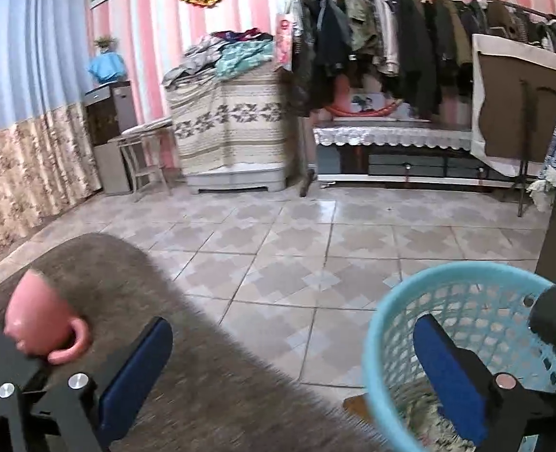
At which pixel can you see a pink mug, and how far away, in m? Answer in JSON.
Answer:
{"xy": [41, 320], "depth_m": 0.199}

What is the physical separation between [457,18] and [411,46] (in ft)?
1.256

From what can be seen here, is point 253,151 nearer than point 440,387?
No

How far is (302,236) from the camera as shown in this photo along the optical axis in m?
1.417

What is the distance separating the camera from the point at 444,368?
7.5 cm

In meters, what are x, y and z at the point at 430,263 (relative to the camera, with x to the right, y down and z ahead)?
(0.617, 0.149, 1.095)

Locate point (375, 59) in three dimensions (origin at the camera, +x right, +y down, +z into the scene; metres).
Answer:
(0.559, -0.983, 1.487)

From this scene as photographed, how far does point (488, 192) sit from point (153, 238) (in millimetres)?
2181

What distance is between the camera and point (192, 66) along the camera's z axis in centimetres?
166.0

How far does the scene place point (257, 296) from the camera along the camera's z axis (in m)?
1.067

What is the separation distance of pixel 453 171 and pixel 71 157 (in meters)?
3.131

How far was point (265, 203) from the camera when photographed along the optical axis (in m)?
1.850

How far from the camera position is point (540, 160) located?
123.2 cm

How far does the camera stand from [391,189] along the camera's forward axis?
72.46 inches

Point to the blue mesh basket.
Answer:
(392,364)

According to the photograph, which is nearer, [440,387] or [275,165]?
[440,387]

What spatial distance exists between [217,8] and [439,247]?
7.565 feet

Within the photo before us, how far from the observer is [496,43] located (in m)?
1.044

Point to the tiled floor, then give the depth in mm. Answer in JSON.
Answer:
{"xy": [291, 258], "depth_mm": 1262}

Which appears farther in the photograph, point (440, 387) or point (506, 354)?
point (506, 354)
